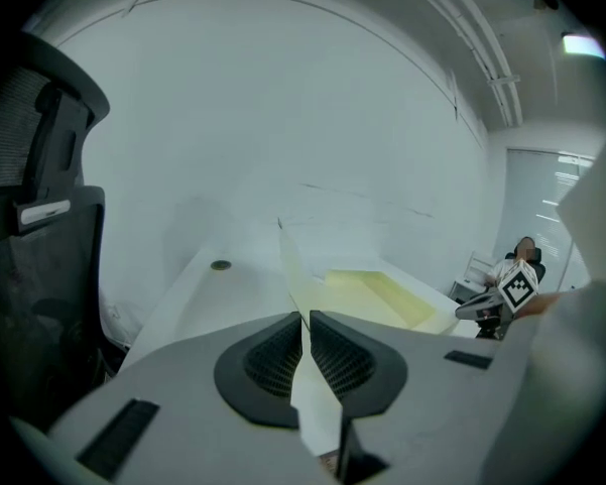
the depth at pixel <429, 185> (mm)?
810 mm

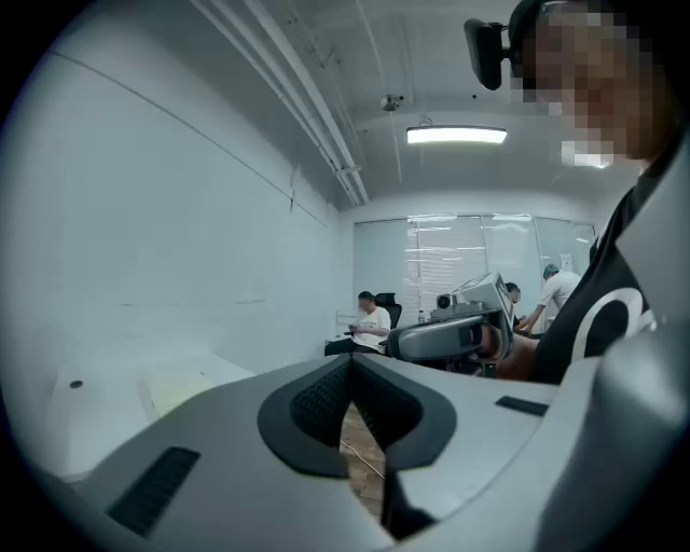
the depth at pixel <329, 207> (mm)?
2559 mm

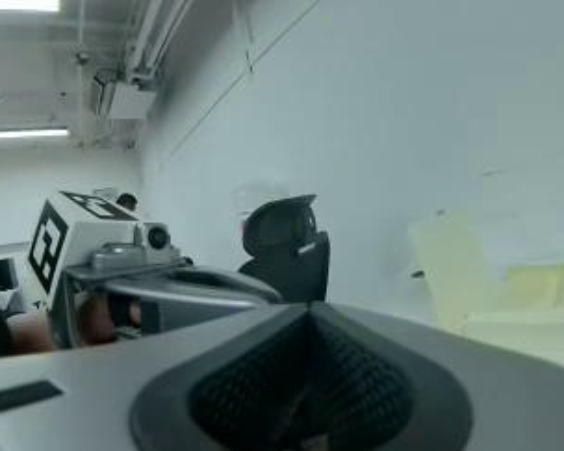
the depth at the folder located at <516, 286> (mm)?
610 mm

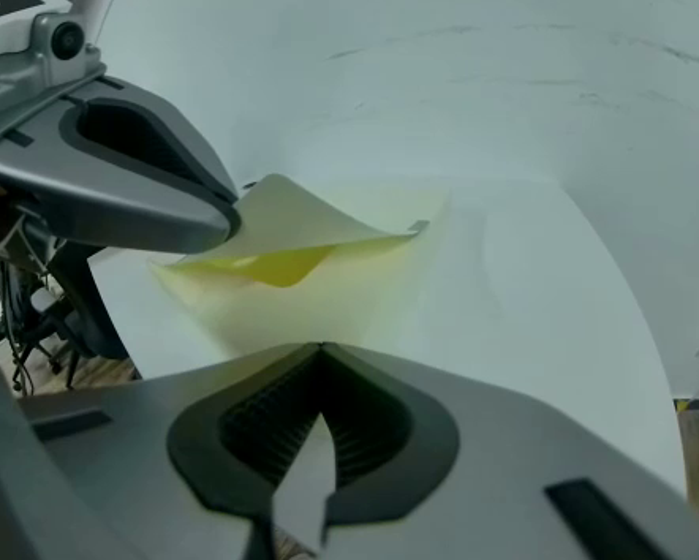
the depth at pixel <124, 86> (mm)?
68 mm

